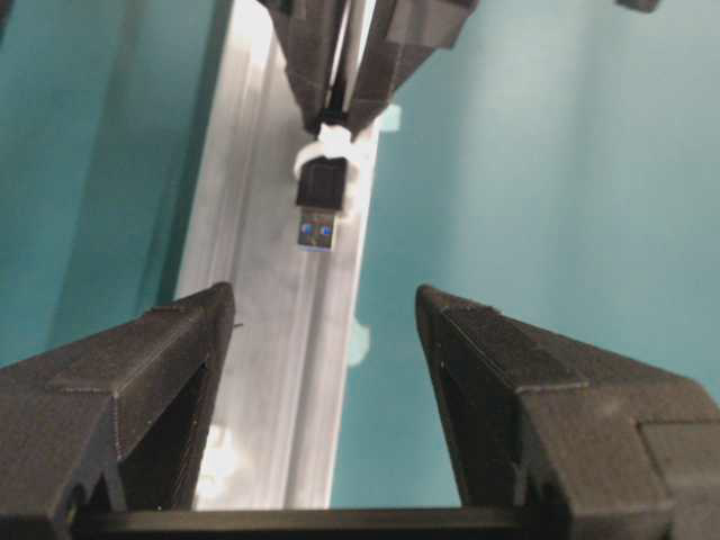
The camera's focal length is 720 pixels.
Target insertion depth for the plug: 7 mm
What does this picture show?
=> A dark gripper at the top holds a USB plug over a silvery metal strip on a teal surface, with two dark gripper fingers in the foreground.
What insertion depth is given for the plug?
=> The given insertion depth is 7 mm.
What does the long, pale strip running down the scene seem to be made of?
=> It seems to be made of silvery metal, such as aluminium.
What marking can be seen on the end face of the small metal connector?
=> Two blue square openings
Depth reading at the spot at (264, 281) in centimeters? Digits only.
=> 24.3
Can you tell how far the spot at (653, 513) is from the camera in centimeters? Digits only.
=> 6.8
